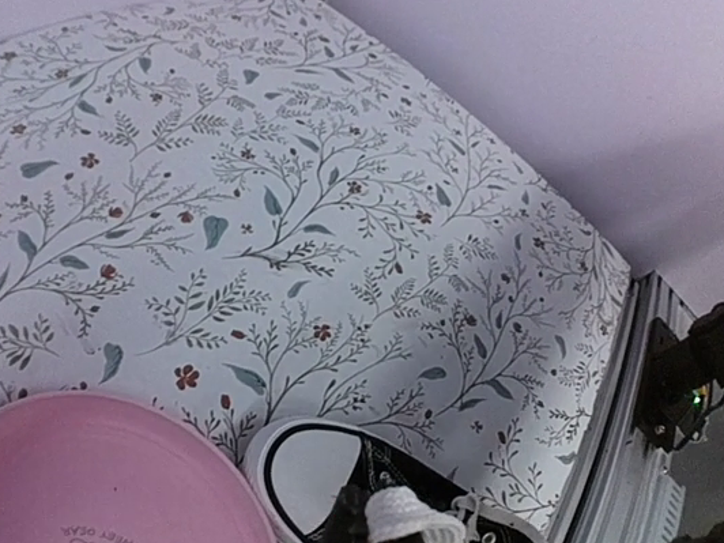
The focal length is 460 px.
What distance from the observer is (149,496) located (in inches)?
8.70

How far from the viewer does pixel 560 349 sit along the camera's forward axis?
0.43 metres

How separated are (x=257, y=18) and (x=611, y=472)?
68.6cm

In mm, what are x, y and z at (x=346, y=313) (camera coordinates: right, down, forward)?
(-12, 32, 354)

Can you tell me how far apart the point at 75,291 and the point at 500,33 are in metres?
0.62

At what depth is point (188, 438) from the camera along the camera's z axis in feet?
0.77

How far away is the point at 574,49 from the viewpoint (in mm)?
545

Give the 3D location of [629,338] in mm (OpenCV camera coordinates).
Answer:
(327, 82, 501)

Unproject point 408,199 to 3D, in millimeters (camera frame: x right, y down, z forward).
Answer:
(47, -73, 463)

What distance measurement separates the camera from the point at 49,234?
28.2 cm

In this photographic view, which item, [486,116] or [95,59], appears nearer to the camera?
[95,59]

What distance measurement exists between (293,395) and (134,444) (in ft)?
0.36

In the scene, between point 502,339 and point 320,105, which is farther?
point 320,105

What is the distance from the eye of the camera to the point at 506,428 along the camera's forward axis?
354 millimetres

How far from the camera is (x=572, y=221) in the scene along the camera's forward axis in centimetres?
59.0

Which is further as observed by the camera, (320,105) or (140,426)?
(320,105)

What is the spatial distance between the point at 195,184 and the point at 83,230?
102 millimetres

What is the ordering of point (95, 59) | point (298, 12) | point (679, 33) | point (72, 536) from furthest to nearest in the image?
point (298, 12) → point (679, 33) → point (95, 59) → point (72, 536)

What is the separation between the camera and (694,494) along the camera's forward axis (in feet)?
1.30

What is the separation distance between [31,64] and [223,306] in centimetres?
33.6

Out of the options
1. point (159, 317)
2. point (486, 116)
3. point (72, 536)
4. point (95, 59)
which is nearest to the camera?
point (72, 536)

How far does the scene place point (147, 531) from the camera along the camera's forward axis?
0.687 feet

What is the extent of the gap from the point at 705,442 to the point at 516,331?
33.9 cm
